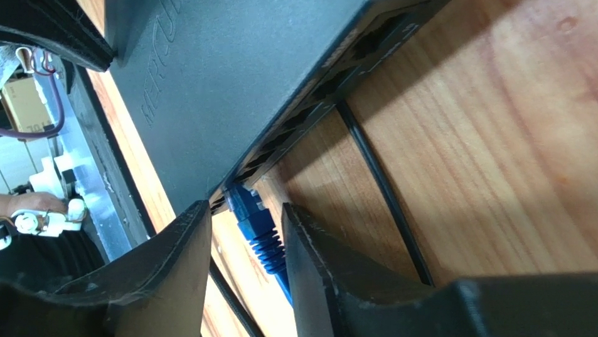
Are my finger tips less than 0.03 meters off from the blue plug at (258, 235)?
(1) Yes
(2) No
(1) Yes
